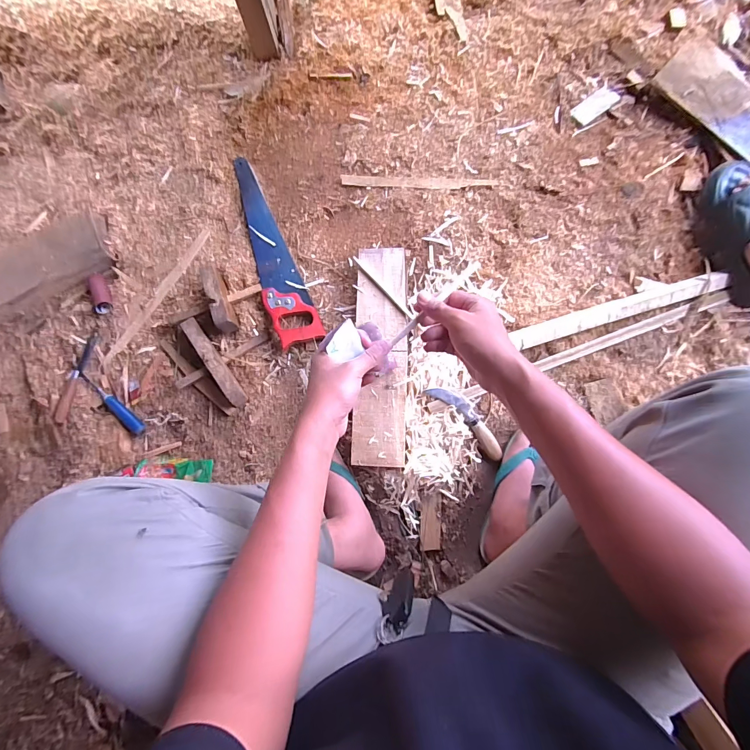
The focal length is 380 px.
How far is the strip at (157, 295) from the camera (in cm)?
80.8
